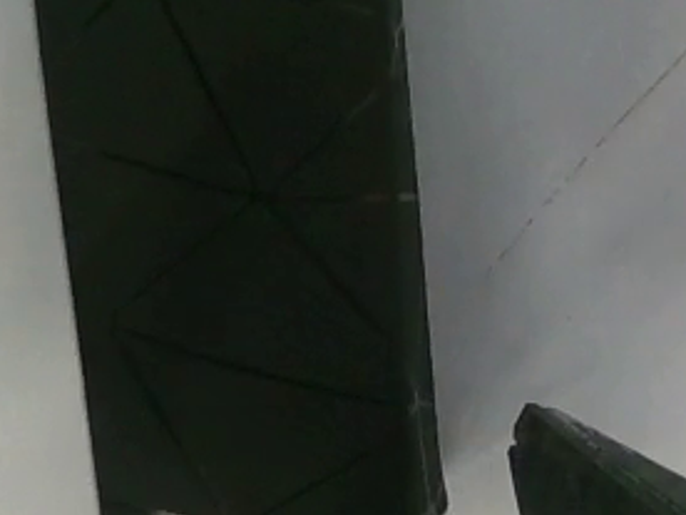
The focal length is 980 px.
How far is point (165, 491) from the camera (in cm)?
15.9
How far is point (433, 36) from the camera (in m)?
0.171
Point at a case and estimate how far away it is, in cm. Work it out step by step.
Location: (227, 133)
Opposite edges: (53, 155), (410, 122)
Size in pixels = √((410 - 53)² + (155 - 122)²) = 359 px
True size ≈ 5.5 cm
Depth = focal length · true size / size in pixels = 980 · 5.5 / 359 = 15.0 cm
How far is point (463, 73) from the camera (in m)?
0.171
